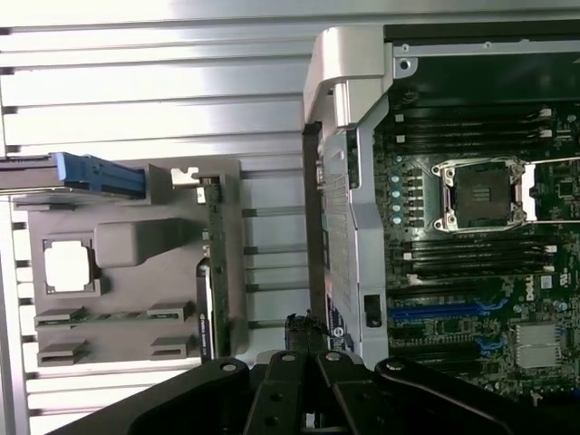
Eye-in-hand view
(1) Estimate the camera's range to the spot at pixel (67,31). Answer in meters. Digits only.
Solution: 0.37
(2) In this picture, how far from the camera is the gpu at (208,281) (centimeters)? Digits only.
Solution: 29
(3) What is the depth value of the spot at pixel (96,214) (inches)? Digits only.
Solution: 14
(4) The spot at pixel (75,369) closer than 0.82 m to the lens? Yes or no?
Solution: Yes.
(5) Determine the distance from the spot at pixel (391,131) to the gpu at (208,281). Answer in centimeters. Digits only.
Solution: 22
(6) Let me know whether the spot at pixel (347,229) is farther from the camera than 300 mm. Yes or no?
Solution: No.
